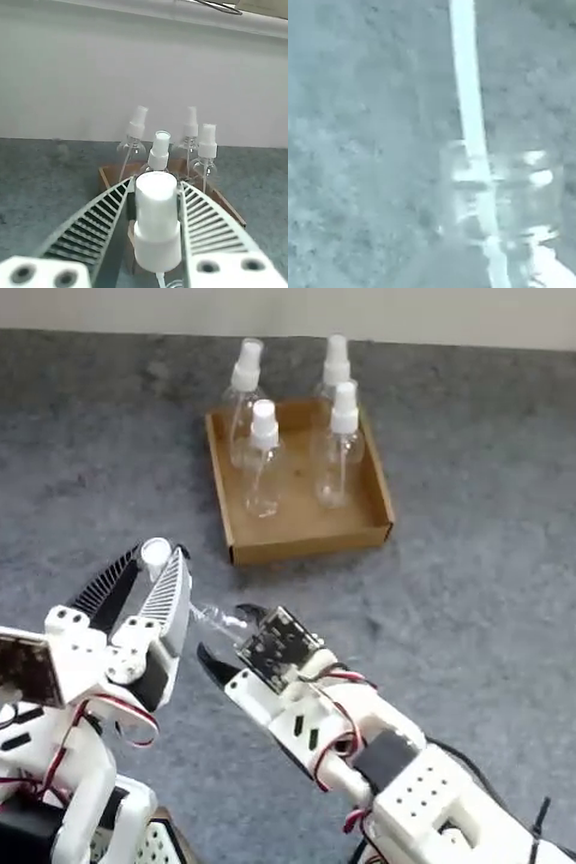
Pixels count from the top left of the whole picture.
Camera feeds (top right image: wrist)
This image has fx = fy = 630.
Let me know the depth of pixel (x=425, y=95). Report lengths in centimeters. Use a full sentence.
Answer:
From where the picture was taken, pixel (x=425, y=95) is about 29.6 cm away.
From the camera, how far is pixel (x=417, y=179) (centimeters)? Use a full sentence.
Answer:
The distance from the camera to pixel (x=417, y=179) is 26.1 cm.
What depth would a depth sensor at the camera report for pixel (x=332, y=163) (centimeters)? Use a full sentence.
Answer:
In this image, the depth of pixel (x=332, y=163) is roughly 26.5 cm.
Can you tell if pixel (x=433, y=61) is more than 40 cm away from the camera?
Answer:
Nope.
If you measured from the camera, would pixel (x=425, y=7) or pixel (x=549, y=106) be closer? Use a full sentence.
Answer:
Between pixel (x=549, y=106) and pixel (x=425, y=7), the nearer to the camera turns out to be pixel (x=549, y=106).
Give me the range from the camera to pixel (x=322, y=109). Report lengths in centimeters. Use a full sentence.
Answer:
Looking through the camera, pixel (x=322, y=109) is about 28.6 cm away.
